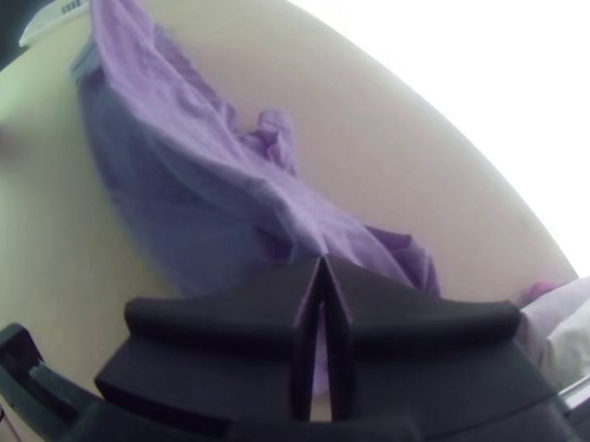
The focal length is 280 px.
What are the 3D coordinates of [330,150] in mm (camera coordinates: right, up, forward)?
(39, 78, 301)

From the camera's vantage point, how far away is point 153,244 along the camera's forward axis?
22.0 cm

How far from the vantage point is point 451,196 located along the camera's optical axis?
29.7 centimetres

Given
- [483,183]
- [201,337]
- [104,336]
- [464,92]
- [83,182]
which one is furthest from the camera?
[464,92]

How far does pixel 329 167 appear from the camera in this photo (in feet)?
0.955

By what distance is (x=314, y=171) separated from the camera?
0.940 feet

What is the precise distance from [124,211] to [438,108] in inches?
17.01

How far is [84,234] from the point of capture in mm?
227

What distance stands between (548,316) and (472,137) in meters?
0.309

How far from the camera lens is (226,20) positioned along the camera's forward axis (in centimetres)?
39.0

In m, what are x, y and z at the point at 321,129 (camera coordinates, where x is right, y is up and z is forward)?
(0.030, 0.105, 0.311)

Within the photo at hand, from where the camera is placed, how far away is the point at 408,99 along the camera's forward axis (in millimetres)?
357

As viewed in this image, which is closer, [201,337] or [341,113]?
[201,337]

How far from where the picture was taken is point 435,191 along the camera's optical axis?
0.974 feet

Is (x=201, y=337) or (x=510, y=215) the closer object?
(x=201, y=337)

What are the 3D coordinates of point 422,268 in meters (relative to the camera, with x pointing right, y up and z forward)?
(0.101, -0.040, 0.208)

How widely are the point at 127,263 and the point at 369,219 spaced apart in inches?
9.35

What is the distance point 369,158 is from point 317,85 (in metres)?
0.129

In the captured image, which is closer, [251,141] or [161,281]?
[161,281]

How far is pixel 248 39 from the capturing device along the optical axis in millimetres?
370

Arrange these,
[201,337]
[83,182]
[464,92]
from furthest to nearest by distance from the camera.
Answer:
[464,92], [83,182], [201,337]

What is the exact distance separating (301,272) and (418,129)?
331mm

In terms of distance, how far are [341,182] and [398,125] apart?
0.128m
